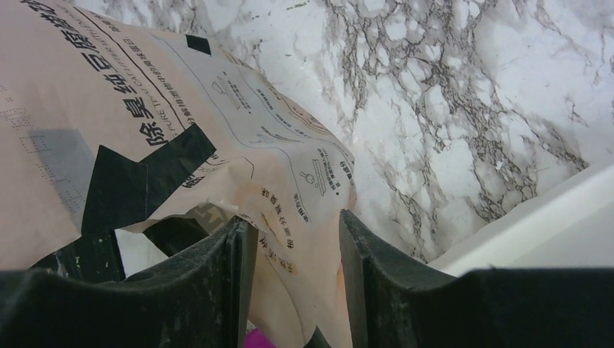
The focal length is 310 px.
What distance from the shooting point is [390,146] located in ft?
1.037

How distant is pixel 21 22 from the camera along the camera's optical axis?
0.374ft

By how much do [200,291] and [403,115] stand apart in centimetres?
28.7

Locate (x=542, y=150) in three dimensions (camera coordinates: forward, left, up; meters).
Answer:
(0.299, -0.225, 0.025)

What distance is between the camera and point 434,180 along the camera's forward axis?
307 mm

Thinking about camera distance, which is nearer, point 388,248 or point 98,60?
point 388,248

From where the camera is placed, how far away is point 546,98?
0.999ft

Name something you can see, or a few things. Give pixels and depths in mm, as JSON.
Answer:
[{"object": "bag", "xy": [108, 108], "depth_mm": 122}]

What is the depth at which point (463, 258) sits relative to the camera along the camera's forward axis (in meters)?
0.218

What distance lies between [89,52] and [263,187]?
94 mm

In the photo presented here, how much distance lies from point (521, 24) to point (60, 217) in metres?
0.402

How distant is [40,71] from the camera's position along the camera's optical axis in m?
0.106

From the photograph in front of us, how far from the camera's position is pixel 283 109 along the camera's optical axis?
9.22 inches

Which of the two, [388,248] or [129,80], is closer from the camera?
[388,248]

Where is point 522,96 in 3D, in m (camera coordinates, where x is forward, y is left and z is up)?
(0.307, -0.211, 0.078)

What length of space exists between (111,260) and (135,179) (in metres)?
0.277

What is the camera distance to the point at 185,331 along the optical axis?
0.065m
